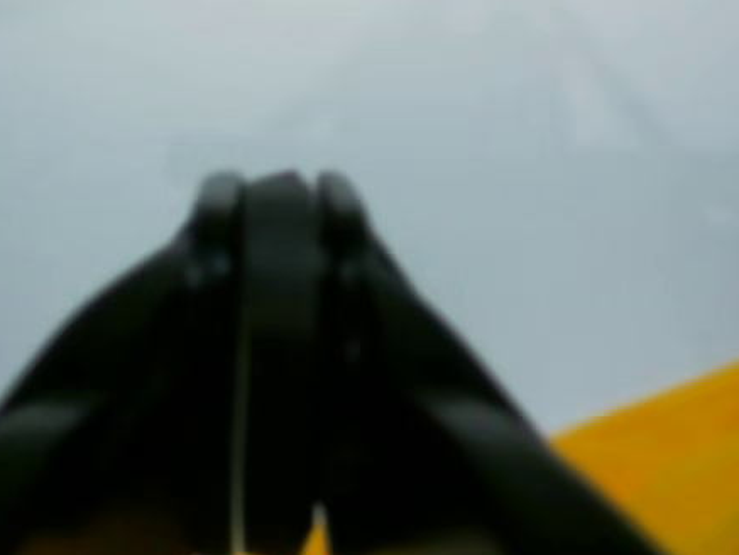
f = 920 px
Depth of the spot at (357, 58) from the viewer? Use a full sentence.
In this image, the depth of the spot at (357, 58) is roughly 32.1 cm.
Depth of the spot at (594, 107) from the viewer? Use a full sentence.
In this image, the depth of the spot at (594, 107) is roughly 30.2 cm.
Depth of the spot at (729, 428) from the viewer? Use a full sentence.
In this image, the depth of the spot at (729, 428) is roughly 23.5 cm.
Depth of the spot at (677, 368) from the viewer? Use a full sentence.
In this image, the depth of the spot at (677, 368) is roughly 24.7 cm.
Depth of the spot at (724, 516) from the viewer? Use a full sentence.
In this image, the depth of the spot at (724, 516) is roughly 22.1 cm.
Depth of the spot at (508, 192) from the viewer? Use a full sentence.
In this image, the depth of the spot at (508, 192) is roughly 28.2 cm.
